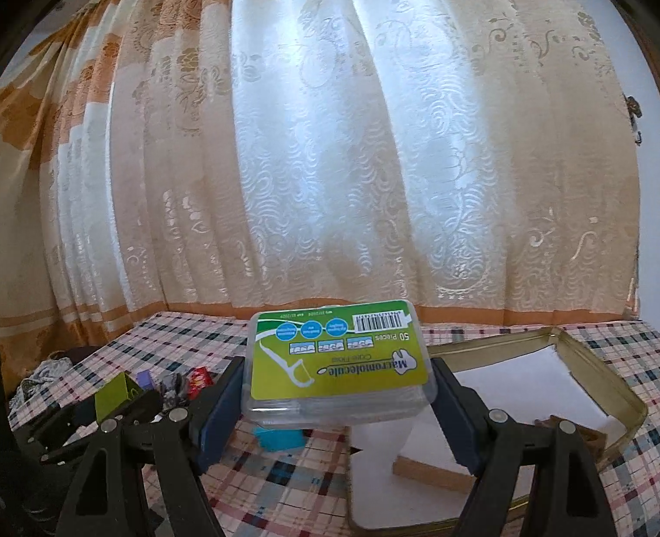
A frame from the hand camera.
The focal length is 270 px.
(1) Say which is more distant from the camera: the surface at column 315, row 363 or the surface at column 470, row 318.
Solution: the surface at column 470, row 318
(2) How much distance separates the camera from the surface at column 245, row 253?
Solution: roughly 47.3 cm
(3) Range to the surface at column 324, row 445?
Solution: roughly 21.2 cm
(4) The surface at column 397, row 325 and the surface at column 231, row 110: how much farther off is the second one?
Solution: roughly 27.9 cm
